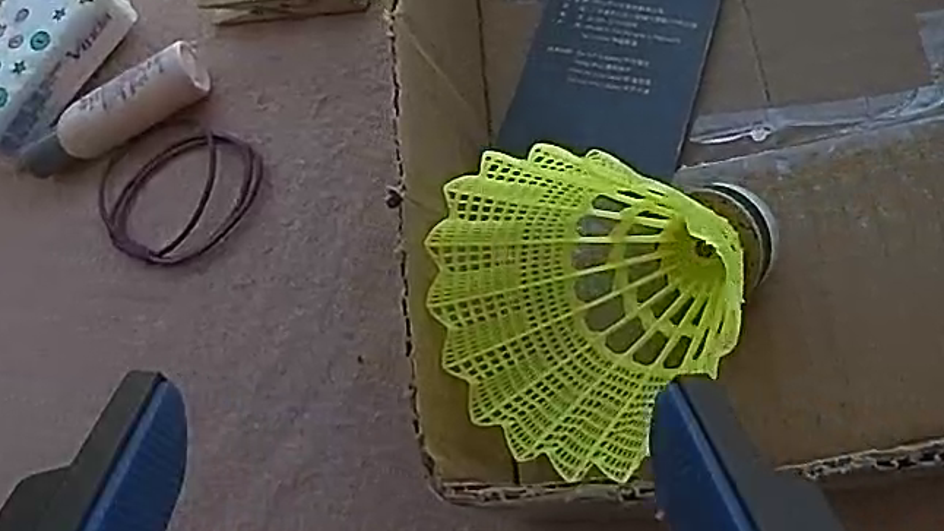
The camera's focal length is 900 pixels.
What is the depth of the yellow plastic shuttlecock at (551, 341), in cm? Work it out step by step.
Real span ≈ 5.7 cm
Edge pixels: (504, 436), (636, 173)
Apparent span = √((636 - 504)² + (436 - 173)²) = 294 px
Distance = focal length · real span / apparent span = 900 · 5.7 / 294 = 17.4 cm
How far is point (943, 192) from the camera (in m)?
0.198
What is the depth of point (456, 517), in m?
0.212
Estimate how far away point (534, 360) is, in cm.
17.6
